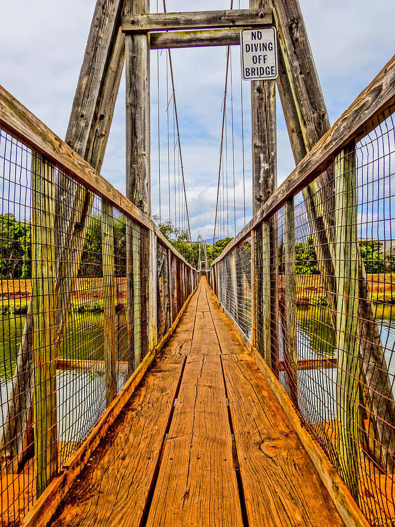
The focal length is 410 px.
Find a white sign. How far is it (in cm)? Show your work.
Pixel: (258, 54)
Edge pixels: (258, 29), (259, 79)
Size in pixels = sqrt((259 - 258)^2 + (79 - 29)^2) = 50 px
Real size ≈ 42.3 cm
Distance from the camera = focal length * real size / size in pixels = 410 * 42.3 / 50 = 346.9 cm
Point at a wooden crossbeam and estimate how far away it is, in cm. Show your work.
Pixel: (196, 20)
Edge pixels: (122, 23), (271, 16)
Size in pixels = sqrt((271 - 122)^2 + (23 - 16)^2) = 149 px
Real size ≈ 145.9 cm
Distance from the camera = focal length * real size / size in pixels = 410 * 145.9 / 149 = 401.5 cm
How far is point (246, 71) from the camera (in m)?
3.372
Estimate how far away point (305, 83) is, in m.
3.063
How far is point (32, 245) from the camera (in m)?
1.835
